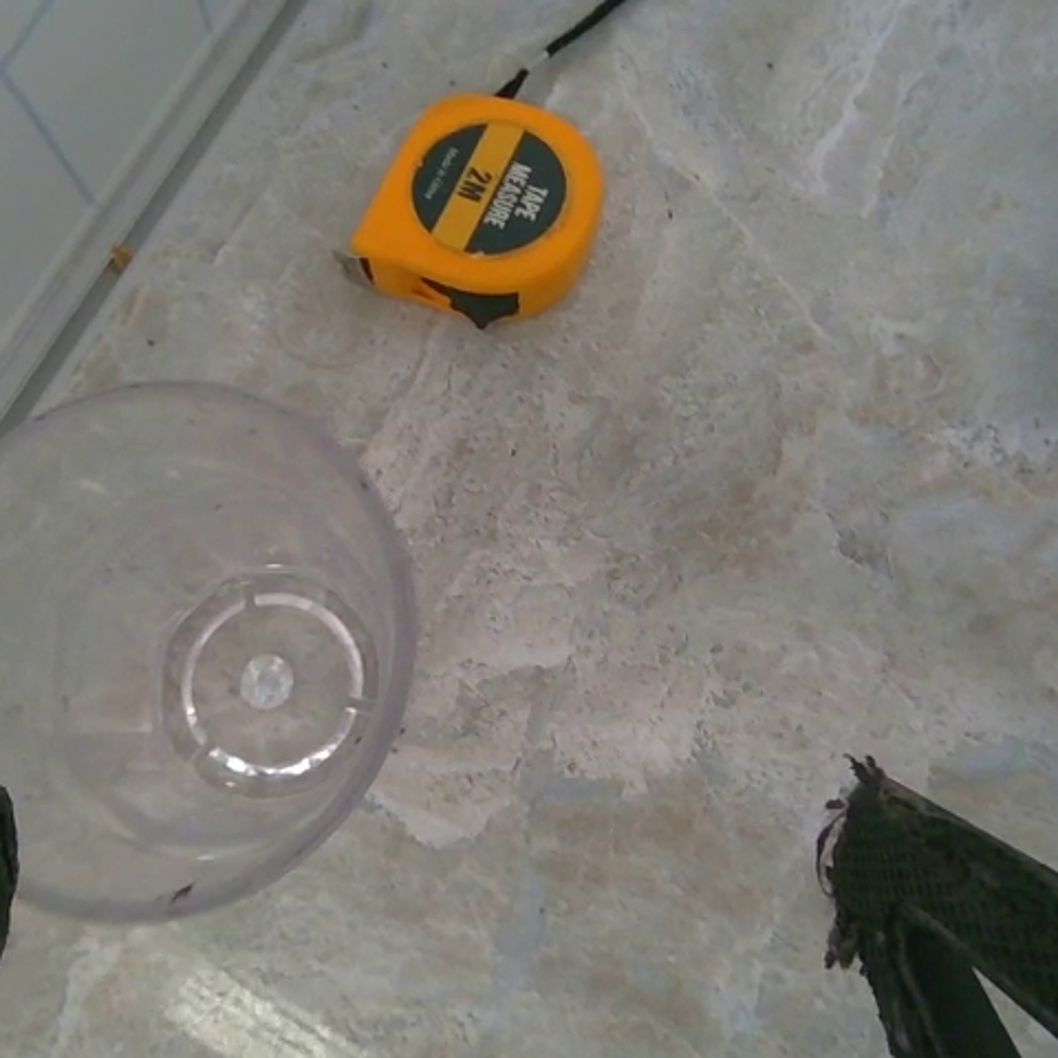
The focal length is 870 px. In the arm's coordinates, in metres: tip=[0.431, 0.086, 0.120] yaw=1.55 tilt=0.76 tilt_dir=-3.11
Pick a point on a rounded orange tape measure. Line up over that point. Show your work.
Rounded orange tape measure: pixel (477, 210)
Going straight down, the gripper lands at: (448, 805)
Offset right in the image ≈ 0.011 m
Offset up in the image ≈ 0.149 m
Image right, in the arm's axes = (cos(yaw), sin(yaw)) = (cos(1.55), sin(1.55)) = (0.021, 1.000)
Image up, in the arm's axes = (-sin(yaw), cos(yaw)) = (-1.000, 0.021)
Move = offset right * image right + offset up * image up = 0.011 * (0.021, 1.000) + 0.149 * (-1.000, 0.021) = (-0.149, 0.014) m
Goal = tip + move = (0.431, 0.086) + (-0.149, 0.014) = (0.282, 0.100) m
Length of the move = sqrt((-0.149)^2 + 0.014^2) = 0.150 m
Already lined up (within 0.02 m)? 0.150 >= 0.02, so no
